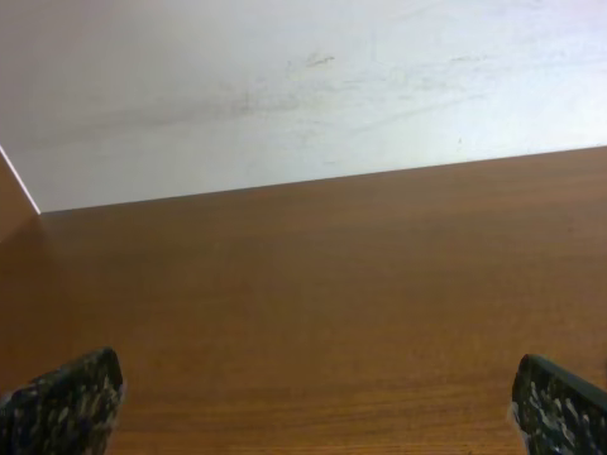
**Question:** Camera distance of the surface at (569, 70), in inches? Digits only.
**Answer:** 20.4

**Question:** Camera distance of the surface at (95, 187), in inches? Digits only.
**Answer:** 27.1

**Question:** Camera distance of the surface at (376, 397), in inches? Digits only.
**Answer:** 11.2

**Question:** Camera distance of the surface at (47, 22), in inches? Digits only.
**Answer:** 22.2

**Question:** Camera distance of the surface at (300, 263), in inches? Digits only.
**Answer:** 17.5

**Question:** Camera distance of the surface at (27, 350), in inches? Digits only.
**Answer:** 15.9

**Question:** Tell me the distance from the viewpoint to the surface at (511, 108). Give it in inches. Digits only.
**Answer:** 21.7

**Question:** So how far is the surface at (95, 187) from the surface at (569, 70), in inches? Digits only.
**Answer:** 28.5

